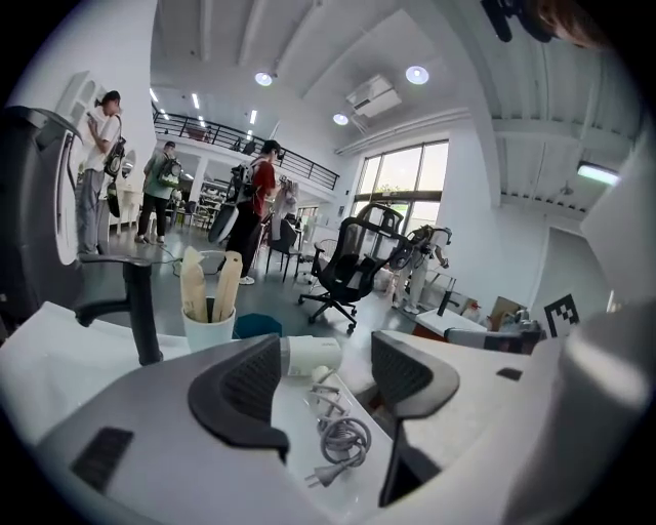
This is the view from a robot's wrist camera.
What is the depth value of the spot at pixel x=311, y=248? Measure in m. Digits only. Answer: 2.17
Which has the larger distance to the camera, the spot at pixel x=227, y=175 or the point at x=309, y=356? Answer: spot at pixel x=227, y=175
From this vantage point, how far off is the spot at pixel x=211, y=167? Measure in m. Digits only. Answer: 3.92
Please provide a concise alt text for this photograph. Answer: Wide-angle view from a gripper over a white table holding a cup and a coiled cable, with several people standing in a bright, high-ceilinged workspace.
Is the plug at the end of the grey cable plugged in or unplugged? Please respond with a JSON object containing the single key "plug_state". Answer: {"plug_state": "unplugged"}
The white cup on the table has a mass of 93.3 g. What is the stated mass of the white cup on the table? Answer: The stated mass of the white cup is 93.3 g.
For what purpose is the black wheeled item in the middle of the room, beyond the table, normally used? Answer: It is normally used as a seat for a person working at a desk.
